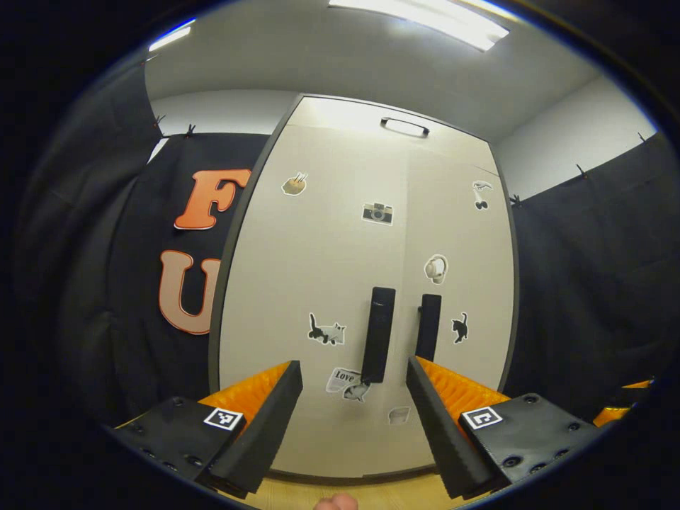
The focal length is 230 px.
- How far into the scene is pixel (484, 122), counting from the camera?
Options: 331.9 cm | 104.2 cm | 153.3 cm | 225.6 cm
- 153.3 cm
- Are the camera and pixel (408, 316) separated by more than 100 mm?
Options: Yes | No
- Yes
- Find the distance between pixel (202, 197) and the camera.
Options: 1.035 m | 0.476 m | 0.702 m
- 0.702 m
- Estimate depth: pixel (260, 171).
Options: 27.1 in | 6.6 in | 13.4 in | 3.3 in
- 13.4 in
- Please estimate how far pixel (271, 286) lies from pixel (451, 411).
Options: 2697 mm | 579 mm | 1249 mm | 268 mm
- 268 mm
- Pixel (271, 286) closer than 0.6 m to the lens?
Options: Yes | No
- Yes
